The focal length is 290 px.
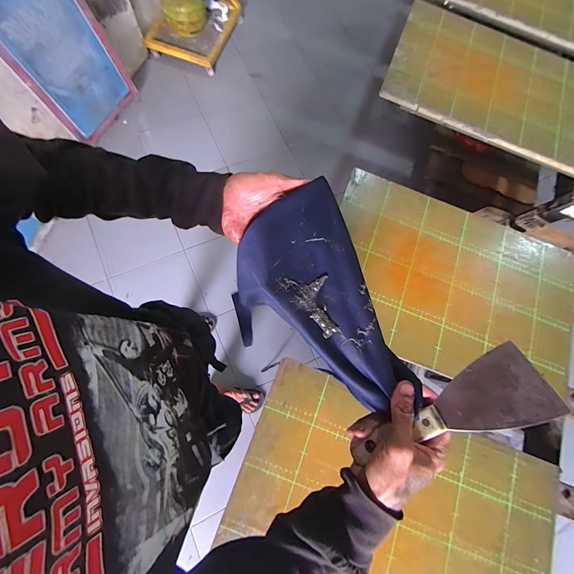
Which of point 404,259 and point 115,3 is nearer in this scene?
point 404,259

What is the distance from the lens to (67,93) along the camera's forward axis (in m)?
1.31

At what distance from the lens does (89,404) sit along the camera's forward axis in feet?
0.82

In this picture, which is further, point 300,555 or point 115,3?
point 115,3

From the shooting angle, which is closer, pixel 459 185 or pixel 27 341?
pixel 27 341

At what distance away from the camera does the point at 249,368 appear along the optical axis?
56.79 inches

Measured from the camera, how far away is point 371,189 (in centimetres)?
69.6

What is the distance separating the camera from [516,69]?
78.6 cm

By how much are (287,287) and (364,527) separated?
0.779 ft

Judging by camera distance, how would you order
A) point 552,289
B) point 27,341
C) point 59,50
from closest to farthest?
point 27,341 → point 552,289 → point 59,50

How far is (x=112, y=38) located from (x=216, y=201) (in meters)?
1.89

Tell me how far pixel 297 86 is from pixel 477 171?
1.20 metres

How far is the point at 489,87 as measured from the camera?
77.9 centimetres

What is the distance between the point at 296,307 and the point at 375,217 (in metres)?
0.45

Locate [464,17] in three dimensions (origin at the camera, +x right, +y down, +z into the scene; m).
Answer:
(0.532, -0.807, 0.842)

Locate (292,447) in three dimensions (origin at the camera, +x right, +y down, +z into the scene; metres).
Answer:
(0.011, 0.298, 0.555)

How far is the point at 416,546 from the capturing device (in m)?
0.55

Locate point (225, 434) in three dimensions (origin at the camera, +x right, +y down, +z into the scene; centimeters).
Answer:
(-14.6, 35.1, 71.3)

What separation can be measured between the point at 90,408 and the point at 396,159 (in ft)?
6.28

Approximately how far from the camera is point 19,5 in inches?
42.00

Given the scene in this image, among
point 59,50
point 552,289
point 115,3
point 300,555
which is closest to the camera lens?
point 300,555

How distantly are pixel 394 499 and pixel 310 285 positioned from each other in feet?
0.71

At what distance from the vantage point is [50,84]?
49.07 inches
